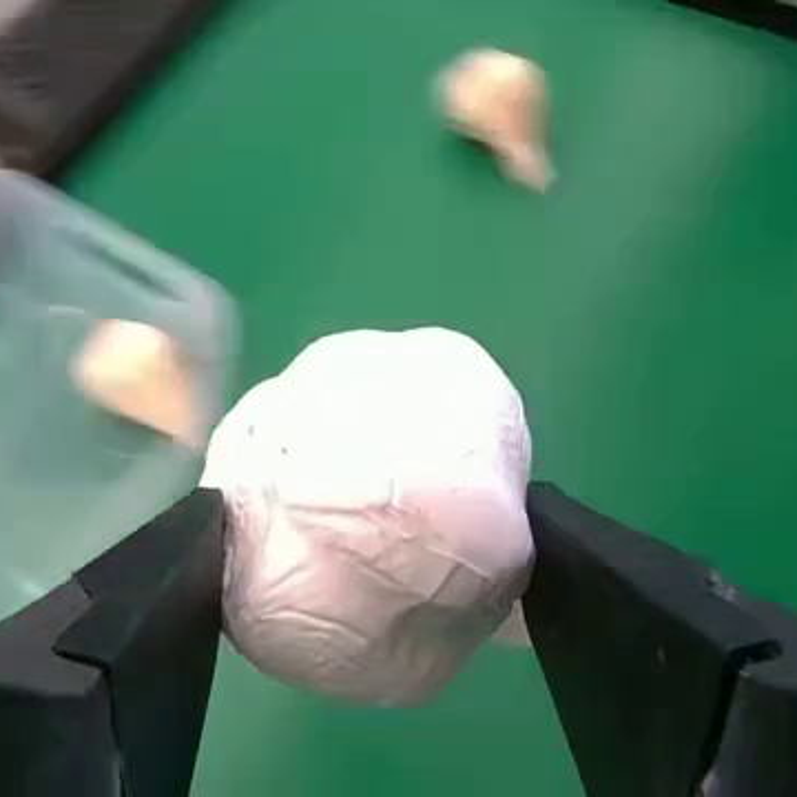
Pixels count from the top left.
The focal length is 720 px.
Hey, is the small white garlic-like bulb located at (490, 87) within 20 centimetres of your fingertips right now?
No.
